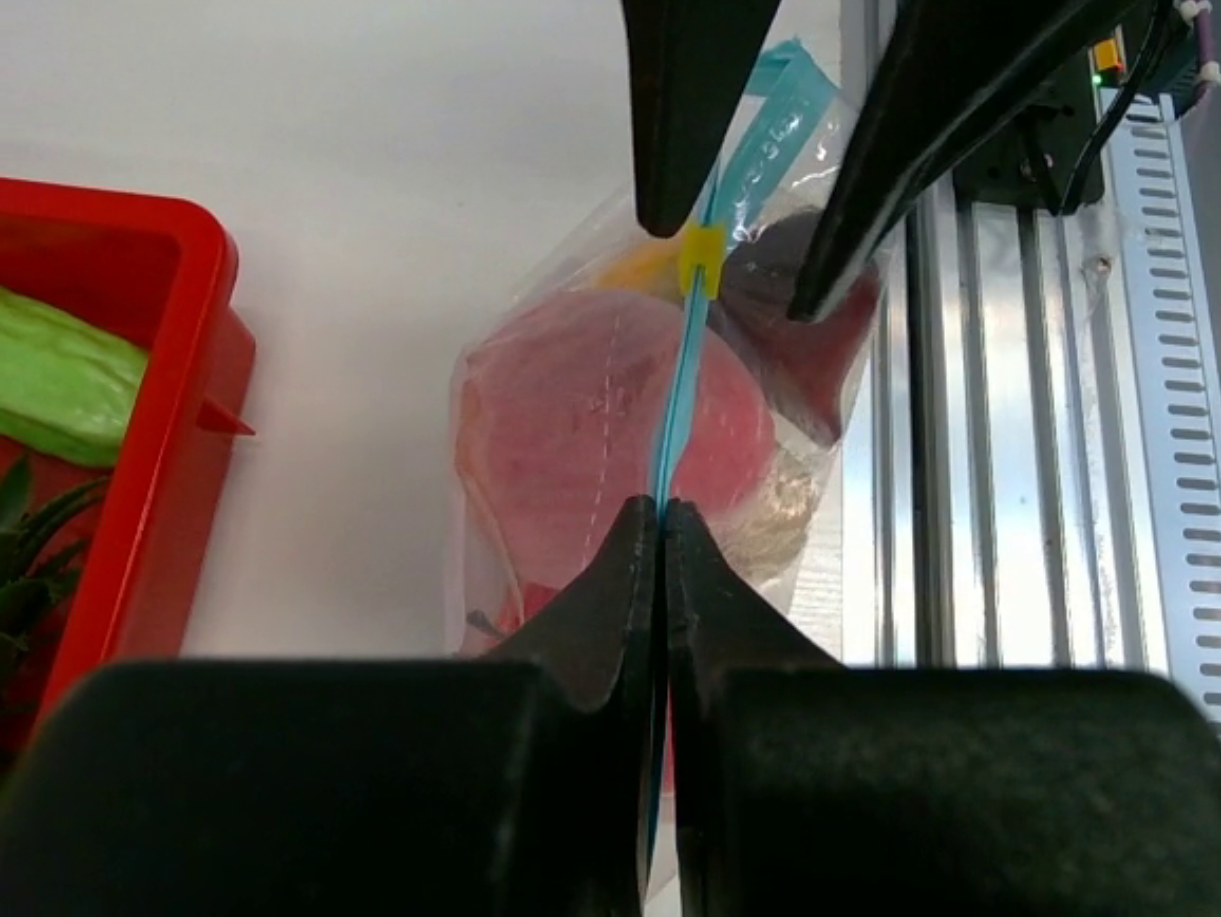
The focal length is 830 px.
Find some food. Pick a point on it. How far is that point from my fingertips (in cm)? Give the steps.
Where the fingertips would meet: pixel (668, 524), depth ≈ 14.9 cm
Food: pixel (72, 377), depth ≈ 27.5 cm
Ahead = object depth - fingertip depth = 27.5 - 14.9 = 12.6 cm
Right of the fingertips ≈ -20.3 cm
Down from the fingertips ≈ -3.3 cm
Total distance = sqrt(ahead^2 + right^2 + down^2) = sqrt(12.6^2 + (-20.3)^2 + (-3.3)^2) = 24.1 cm
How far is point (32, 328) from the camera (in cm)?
27.8
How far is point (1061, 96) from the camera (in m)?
0.395
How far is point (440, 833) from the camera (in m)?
0.029
